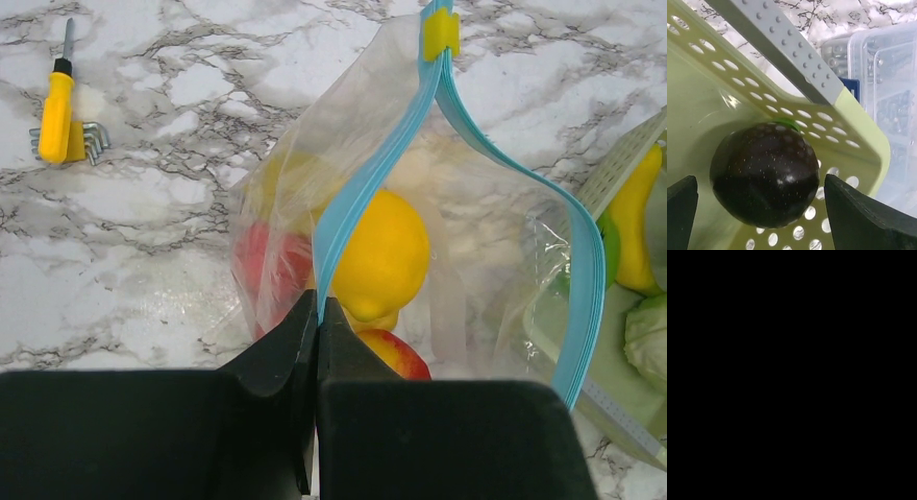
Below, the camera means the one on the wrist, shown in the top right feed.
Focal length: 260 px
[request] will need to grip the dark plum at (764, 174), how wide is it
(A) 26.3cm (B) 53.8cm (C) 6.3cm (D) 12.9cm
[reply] C
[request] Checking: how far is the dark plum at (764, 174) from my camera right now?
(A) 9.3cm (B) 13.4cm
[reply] B
